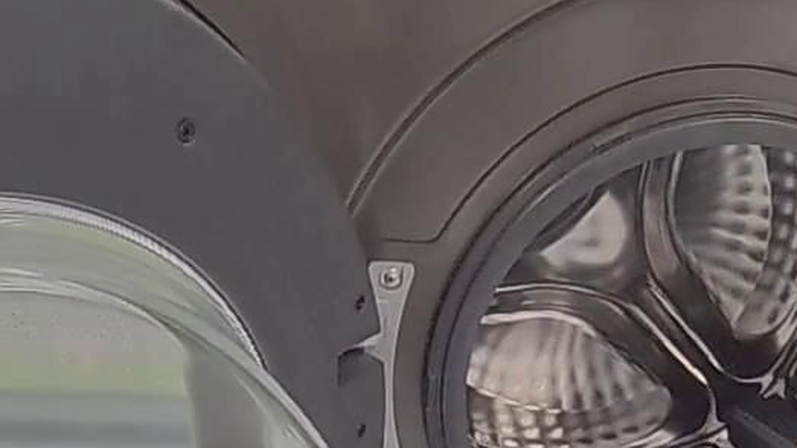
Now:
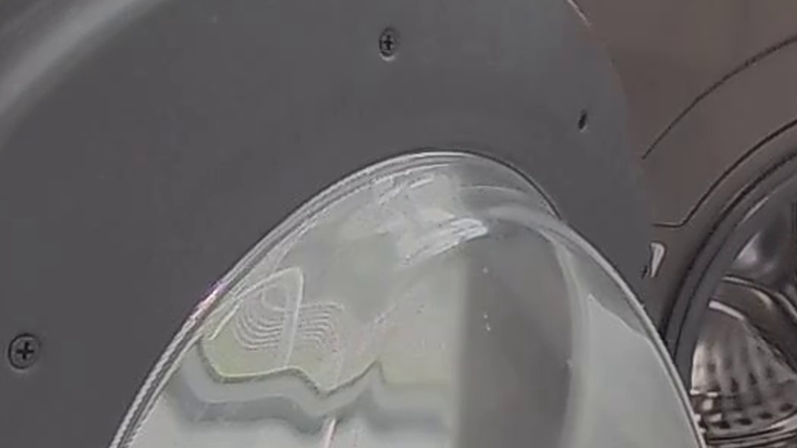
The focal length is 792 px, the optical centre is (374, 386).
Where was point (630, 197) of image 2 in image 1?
[293, 215]
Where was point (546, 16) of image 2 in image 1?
[89, 3]
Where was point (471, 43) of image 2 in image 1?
out of view
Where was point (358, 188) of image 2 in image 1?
out of view
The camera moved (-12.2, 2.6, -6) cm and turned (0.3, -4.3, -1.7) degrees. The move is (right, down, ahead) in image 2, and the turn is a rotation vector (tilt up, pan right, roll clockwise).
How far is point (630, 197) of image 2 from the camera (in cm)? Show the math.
In image 1: (293, 215)
Lens distortion: too large to triangulate
Estimated depth ~ 37.0 cm
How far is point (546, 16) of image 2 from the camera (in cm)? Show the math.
In image 1: (89, 3)
Lens distortion: too large to triangulate
Estimated depth ~ 26.5 cm
